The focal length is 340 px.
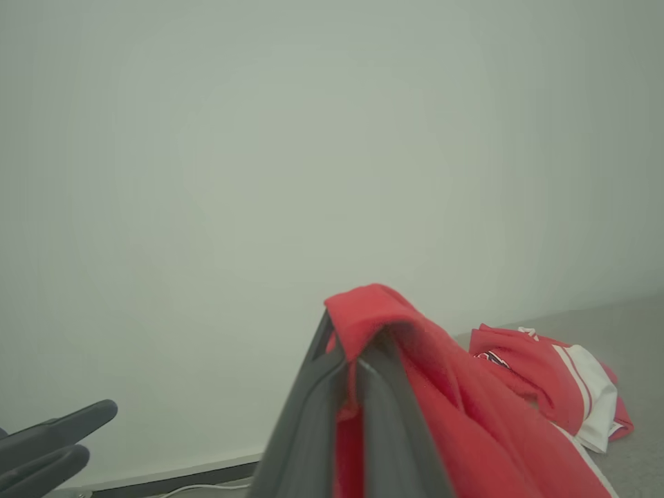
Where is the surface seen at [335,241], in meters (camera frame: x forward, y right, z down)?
(0.777, 0.003, -0.017)

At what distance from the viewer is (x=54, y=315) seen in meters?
0.795

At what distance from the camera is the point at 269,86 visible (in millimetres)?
722

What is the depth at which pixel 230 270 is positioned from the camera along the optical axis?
78.7 centimetres

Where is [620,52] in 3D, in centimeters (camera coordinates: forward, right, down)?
(69.5, 60.5, -41.7)

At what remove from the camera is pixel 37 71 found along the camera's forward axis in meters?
0.718

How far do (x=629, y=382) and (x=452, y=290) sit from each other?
414 millimetres

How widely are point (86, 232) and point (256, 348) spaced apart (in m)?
0.458

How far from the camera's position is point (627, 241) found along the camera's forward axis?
770 mm

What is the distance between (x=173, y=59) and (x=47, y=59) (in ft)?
0.866

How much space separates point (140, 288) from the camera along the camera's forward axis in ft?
2.591

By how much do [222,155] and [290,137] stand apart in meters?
0.149

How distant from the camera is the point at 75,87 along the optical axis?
2.375ft

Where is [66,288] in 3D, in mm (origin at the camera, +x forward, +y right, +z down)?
(785, -616, 90)

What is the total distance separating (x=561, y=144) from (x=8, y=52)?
3.868 feet

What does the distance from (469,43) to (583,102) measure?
0.913 feet

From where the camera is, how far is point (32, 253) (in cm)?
77.2

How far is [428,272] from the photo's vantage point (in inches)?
31.02
